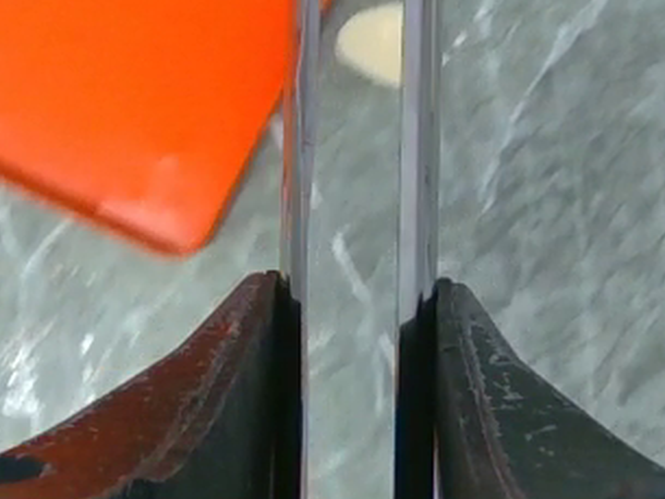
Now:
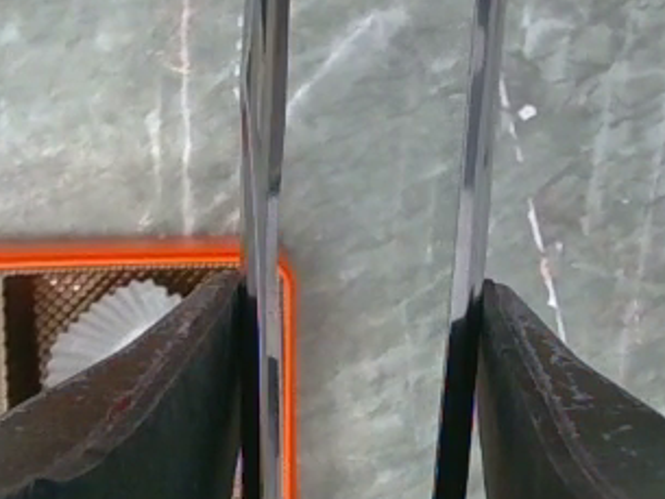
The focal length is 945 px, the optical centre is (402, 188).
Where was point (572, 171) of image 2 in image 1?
hidden
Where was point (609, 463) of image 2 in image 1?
on the gripper
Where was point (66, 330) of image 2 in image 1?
out of view
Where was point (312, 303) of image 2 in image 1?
out of view
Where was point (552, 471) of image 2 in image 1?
on the gripper
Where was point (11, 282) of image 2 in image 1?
out of view
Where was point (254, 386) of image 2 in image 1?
on the gripper
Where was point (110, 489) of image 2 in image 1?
on the gripper
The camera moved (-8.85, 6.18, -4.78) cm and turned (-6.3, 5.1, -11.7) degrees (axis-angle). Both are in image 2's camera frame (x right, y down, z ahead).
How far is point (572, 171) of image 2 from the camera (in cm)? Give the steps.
Match in image 1: hidden, so can't triangulate
Depth by eye ≈ 41.9 cm
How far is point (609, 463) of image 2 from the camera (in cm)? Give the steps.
Match in image 1: it moves with the camera, so can't triangulate
Depth by eye ≈ 7.7 cm
